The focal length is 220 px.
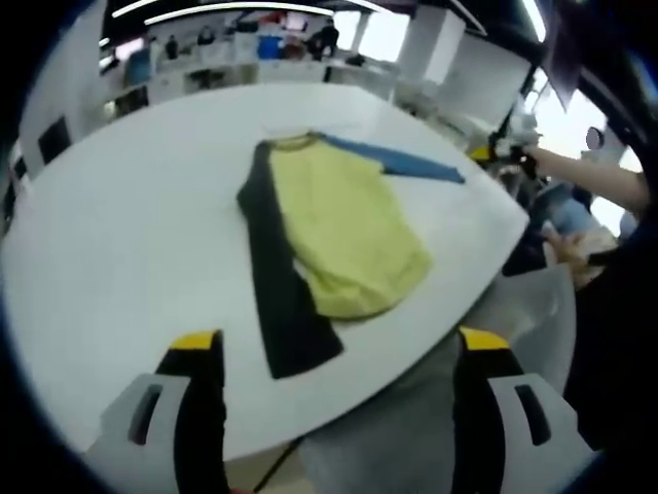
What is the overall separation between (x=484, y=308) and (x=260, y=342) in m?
0.355

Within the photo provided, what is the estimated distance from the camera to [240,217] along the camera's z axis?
1.023 feet

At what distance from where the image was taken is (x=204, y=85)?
2.882m

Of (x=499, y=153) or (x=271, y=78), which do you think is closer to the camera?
(x=499, y=153)

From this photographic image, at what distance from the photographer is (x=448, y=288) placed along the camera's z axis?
31.1cm

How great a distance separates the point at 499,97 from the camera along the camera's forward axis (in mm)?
2799

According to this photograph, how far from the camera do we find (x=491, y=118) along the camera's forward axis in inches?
125.44

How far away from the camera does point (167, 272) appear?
0.746 ft

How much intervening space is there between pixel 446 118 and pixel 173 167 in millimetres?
5345

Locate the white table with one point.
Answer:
(113, 237)

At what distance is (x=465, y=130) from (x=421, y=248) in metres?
5.041

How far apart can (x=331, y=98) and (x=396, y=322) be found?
91.7 centimetres

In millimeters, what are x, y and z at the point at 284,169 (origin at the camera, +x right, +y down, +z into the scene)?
(-102, -138, 399)

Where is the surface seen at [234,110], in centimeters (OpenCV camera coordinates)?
(-33.5, -42.7, 57.0)

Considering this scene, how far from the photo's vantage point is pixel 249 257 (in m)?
0.274

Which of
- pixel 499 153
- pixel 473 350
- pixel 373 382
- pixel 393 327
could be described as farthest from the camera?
pixel 499 153

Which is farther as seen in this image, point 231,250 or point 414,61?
point 414,61

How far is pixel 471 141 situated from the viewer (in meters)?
1.871
